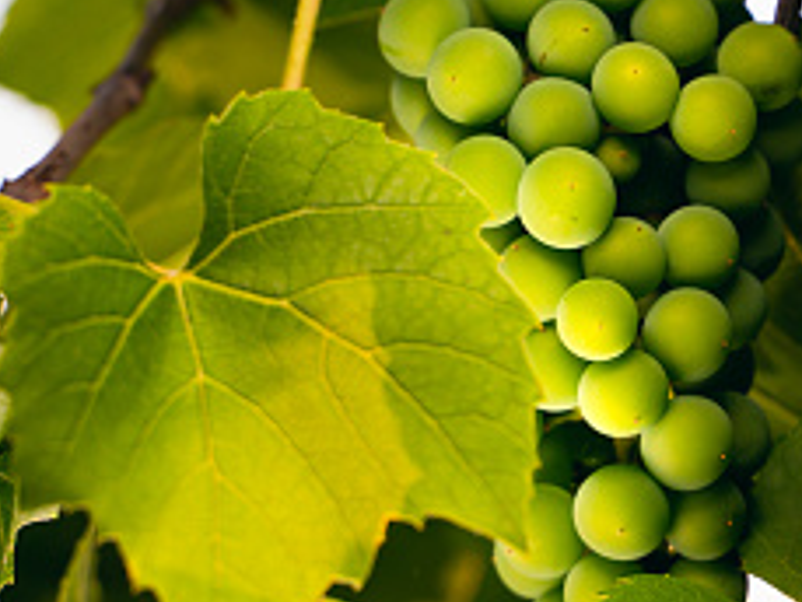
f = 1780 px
The distance from the camera to pixel (250, 316) is 11 inches.
From the viewpoint of this photo, the bunch of green grapes at (611, 197) is 11 inches away.
The z-distance from the camera to the grape leaf at (267, 376) is 10 inches.
By my estimate, pixel (124, 299) is 10 inches from the camera.
From the lens, pixel (562, 201) is about 11 inches away.
